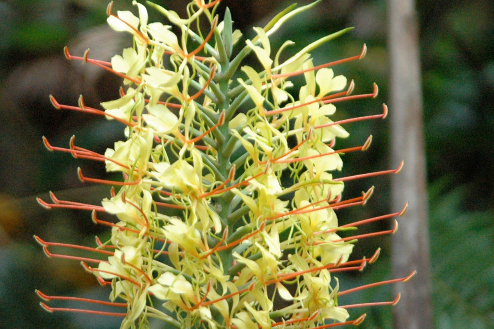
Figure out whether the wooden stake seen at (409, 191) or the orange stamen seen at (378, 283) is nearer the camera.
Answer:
the orange stamen
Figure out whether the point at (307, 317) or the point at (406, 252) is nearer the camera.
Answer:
the point at (307, 317)
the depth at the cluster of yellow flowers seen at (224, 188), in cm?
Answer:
55.6 centimetres
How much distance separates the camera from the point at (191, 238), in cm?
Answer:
54.3 centimetres
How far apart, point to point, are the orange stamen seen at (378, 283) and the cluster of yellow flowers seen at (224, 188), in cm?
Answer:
13.2 centimetres
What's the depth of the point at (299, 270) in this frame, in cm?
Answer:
57.0 centimetres
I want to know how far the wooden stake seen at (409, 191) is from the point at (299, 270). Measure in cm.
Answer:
31.5 centimetres
